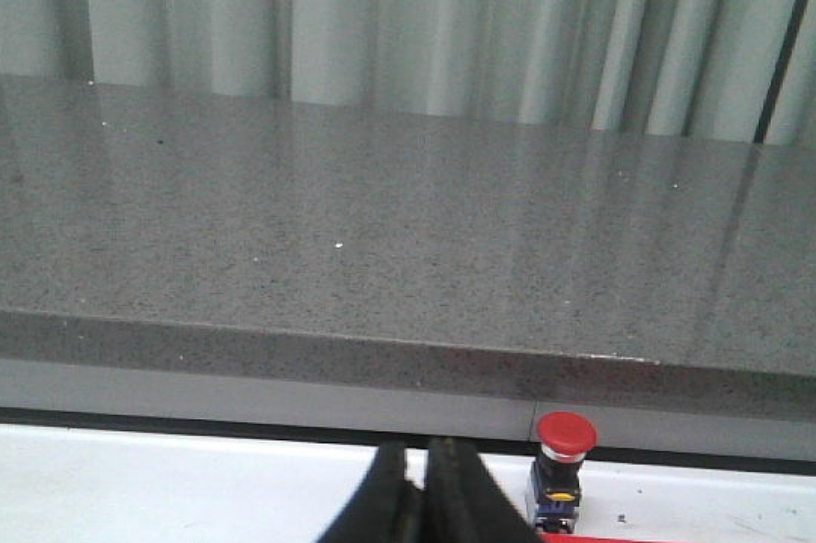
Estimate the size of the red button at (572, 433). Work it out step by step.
True size ≈ 3.8 cm
Opposite edges: (537, 433), (596, 433)
Apparent size = 596 - 537 = 59 px
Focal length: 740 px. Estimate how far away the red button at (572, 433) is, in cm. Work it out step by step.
Distance from the camera = focal length × true size / apparent size = 740 × 3.8 / 59 = 47.7 cm
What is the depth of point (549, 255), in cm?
67.2
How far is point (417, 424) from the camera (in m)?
0.562
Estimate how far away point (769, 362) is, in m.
0.536
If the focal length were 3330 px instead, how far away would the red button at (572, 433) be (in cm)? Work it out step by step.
Distance from the camera = focal length × true size / apparent size = 3330 × 3.8 / 59 = 214.5 cm
